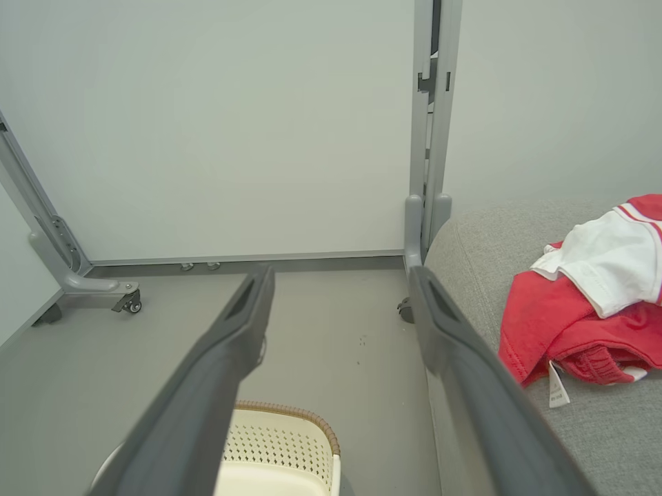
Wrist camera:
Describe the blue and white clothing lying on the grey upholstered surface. The clothing on the grey upholstered surface is red and white, not blue and white.
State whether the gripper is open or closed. The gripper is open, with a clear gap between its two fingers.
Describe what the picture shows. Two dark gripper fingers reach over a grey floor toward white panels on wheeled stands, with a cream perforated basket below and red and white clothing on a grey upholstered surface to the right.
What is the depth value of the grey floor at (x=60, y=372) in centimeters? No need to be exact. 77 centimetres.
